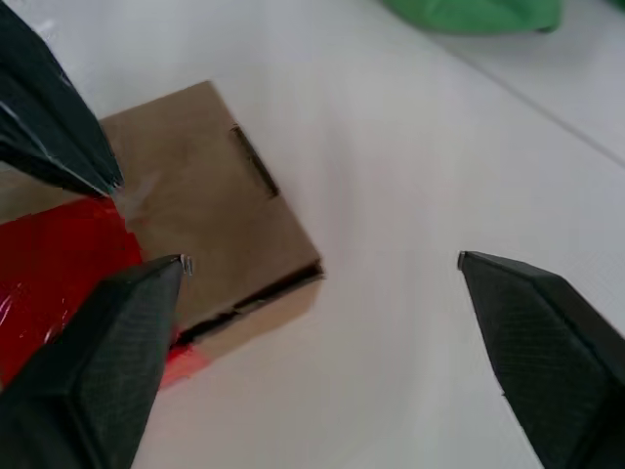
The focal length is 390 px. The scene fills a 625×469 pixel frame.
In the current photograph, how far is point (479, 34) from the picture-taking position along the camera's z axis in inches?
10.47

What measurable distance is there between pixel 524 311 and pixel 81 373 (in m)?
0.08

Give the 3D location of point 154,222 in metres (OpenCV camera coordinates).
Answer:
(-0.050, -0.004, 0.126)

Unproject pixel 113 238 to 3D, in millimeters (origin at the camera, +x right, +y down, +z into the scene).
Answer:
(-61, 1, 119)

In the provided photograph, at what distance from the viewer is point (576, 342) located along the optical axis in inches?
2.37

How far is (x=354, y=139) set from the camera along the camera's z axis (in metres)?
0.22

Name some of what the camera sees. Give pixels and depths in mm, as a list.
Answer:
- box (195, 185): 134 mm

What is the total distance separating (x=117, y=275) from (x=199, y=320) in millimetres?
41

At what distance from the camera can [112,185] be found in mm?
111

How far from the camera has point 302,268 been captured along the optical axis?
0.406 ft

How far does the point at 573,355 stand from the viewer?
6.1 cm

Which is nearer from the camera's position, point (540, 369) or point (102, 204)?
point (540, 369)

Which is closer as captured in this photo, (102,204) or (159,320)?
(159,320)

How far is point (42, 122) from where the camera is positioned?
0.316 feet

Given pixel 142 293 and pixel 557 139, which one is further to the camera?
pixel 557 139

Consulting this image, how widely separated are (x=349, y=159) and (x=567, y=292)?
0.16 meters

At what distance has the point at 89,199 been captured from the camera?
0.12 m

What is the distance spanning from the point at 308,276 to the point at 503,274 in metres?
0.06
